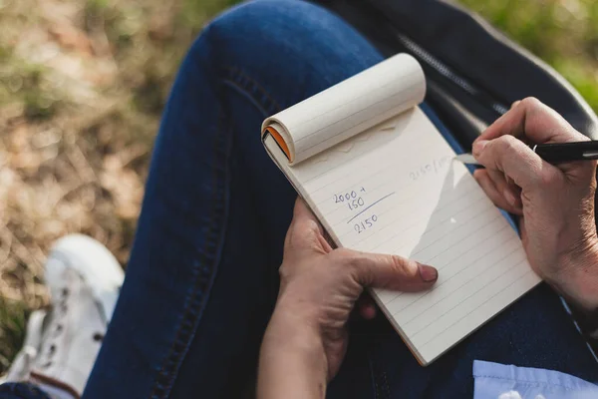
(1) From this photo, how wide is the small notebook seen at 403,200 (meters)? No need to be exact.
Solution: The real-world width of the small notebook seen at 403,200 is close to 0.10 m.
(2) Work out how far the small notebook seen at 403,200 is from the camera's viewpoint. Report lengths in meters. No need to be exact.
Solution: The distance between the lens and the small notebook seen at 403,200 is 0.57 m.
